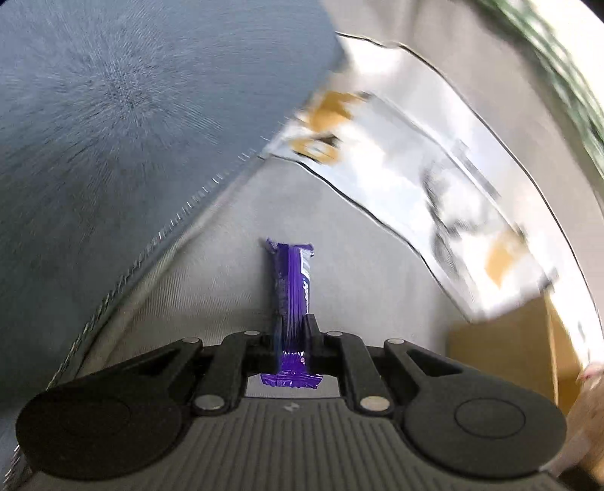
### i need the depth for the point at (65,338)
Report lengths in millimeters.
84 millimeters

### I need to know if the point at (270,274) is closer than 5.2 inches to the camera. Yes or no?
no

